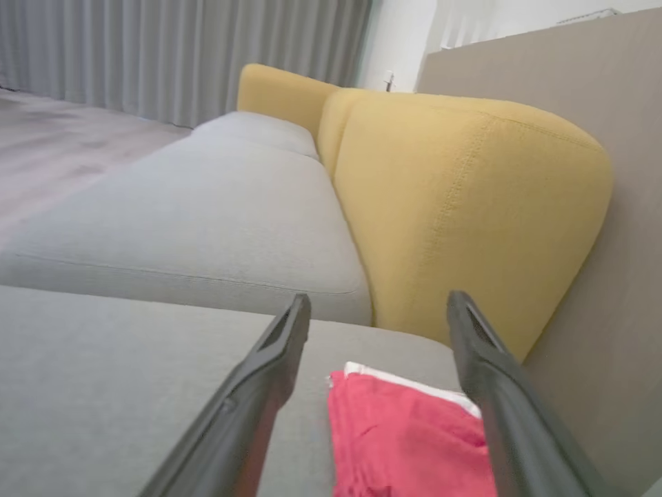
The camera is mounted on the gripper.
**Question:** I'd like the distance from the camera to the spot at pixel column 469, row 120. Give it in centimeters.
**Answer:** 49.0cm

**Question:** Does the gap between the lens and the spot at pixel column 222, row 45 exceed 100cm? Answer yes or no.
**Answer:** Yes

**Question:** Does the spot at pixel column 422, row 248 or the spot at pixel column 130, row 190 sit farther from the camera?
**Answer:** The spot at pixel column 130, row 190

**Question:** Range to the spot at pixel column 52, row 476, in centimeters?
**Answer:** 19.8cm

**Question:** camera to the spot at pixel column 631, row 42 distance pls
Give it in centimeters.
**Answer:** 53.9cm

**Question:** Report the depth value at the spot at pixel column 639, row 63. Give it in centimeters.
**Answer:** 51.6cm

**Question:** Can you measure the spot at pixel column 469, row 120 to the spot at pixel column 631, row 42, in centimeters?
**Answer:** 36.6cm

